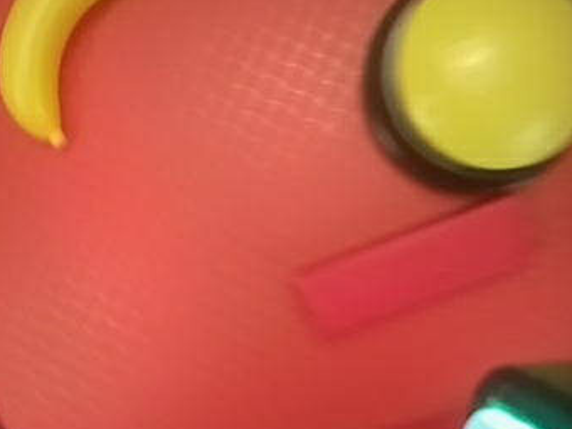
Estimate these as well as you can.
Range to the spot at [254, 32]? I need it in inches. Round it. 9 in
For this image, determine the depth of the spot at [14, 256]. I need it in inches. Round it. 9 in
So how far is the spot at [254, 32] from the spot at [404, 88]? I need it in inches. Round it. 3 in
